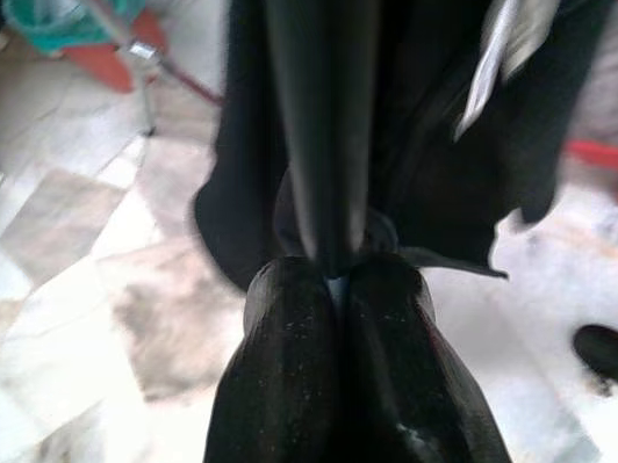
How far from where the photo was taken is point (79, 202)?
990 mm

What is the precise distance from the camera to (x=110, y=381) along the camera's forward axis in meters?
0.853

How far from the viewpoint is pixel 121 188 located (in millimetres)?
977

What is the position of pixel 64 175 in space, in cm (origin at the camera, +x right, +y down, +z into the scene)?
(-53.9, -12.3, 102.1)

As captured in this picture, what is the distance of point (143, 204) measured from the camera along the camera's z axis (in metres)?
0.953

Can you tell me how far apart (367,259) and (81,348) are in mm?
947

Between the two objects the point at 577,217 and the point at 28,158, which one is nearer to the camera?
the point at 577,217

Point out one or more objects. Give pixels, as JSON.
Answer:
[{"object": "black hanger", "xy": [323, 108]}]

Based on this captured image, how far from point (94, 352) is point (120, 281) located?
0.142 metres

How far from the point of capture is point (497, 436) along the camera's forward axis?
0.190 ft

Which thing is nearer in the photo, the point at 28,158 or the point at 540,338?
the point at 540,338

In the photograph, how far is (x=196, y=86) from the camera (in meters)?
0.764

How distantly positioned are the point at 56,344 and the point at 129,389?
0.626ft

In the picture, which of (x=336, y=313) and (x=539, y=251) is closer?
(x=336, y=313)

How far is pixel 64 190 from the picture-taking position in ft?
3.310

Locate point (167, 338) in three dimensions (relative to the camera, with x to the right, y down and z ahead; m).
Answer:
(-0.262, 0.199, 0.855)

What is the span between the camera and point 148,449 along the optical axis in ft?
2.621

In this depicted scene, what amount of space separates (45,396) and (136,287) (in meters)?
0.269
